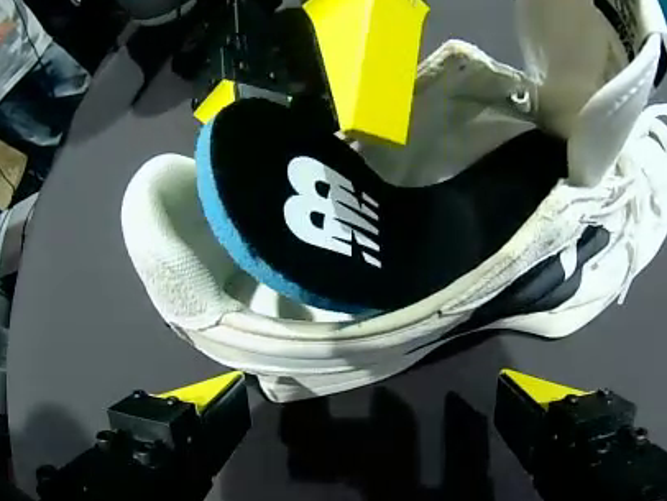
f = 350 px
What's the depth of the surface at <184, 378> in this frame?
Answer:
~7.1 in
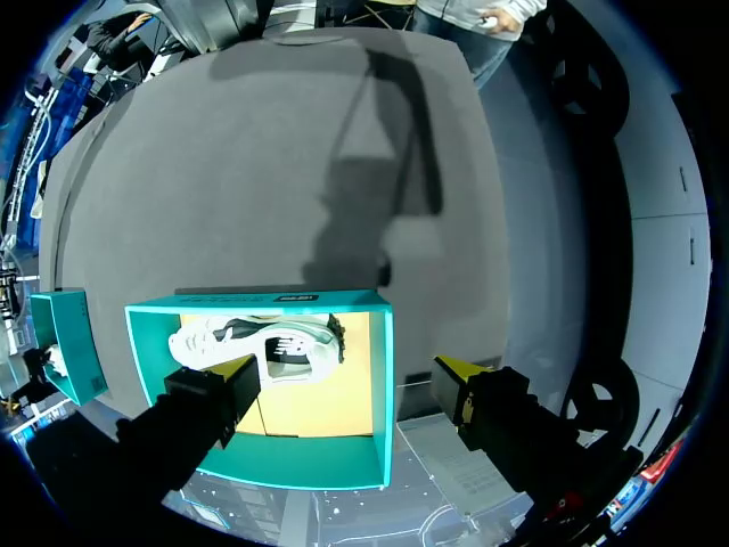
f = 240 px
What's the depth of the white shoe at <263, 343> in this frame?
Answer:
~10.9 in
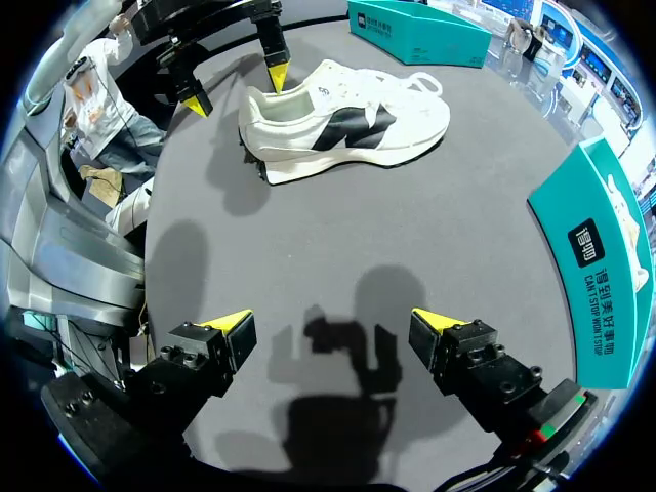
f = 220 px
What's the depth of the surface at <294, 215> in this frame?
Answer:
~10.2 in
